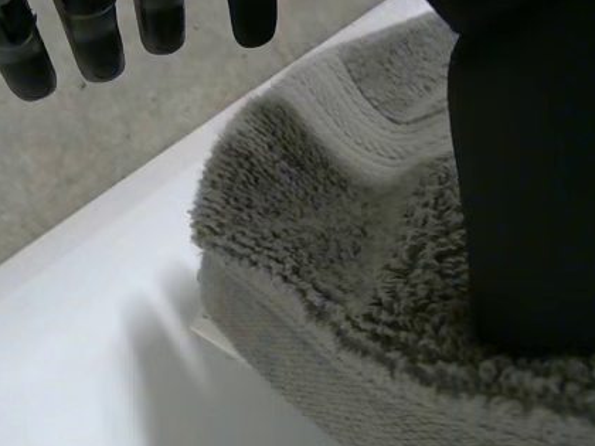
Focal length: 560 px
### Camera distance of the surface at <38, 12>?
Approximately 51.8 centimetres.

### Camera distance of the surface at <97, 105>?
Approximately 55.4 centimetres.

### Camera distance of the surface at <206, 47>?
Approximately 58.9 centimetres.

